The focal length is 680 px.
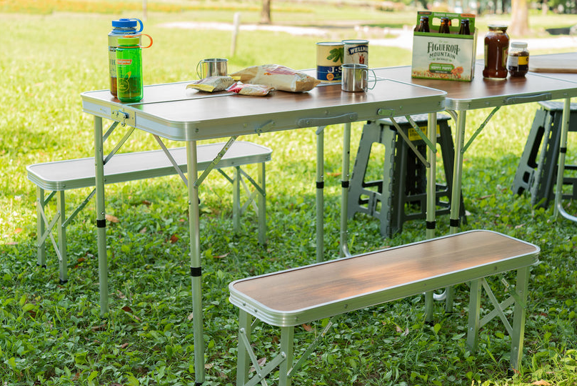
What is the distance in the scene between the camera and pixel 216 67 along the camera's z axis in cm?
298

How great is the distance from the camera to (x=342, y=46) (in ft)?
9.92

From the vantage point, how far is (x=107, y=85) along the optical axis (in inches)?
336

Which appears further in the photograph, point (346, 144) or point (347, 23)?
point (347, 23)

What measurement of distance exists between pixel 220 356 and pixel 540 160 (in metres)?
2.94

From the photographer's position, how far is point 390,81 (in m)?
3.18

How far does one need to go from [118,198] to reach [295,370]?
298 centimetres

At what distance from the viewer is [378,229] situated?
14.6 feet

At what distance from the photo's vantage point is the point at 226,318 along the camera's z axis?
3.25 metres

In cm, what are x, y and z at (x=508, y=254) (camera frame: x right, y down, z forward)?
(87, 24, 269)

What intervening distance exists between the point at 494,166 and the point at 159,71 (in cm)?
551

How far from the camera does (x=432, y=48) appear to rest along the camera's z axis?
129 inches

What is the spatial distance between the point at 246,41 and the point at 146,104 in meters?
13.9

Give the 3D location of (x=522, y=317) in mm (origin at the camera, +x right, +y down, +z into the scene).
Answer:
(939, 498, 2735)

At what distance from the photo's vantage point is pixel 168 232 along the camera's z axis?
4.27 m

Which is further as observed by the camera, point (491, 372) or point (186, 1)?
point (186, 1)

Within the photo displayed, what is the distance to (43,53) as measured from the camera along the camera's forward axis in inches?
429

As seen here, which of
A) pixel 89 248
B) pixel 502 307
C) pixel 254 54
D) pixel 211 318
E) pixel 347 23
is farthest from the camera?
pixel 347 23

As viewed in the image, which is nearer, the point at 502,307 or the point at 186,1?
the point at 502,307

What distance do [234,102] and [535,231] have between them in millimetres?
2537

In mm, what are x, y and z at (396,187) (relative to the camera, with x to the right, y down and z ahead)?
(687, -34, 4329)

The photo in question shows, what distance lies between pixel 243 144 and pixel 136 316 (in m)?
1.31

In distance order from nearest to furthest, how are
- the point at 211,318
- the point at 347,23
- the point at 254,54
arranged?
the point at 211,318 → the point at 254,54 → the point at 347,23
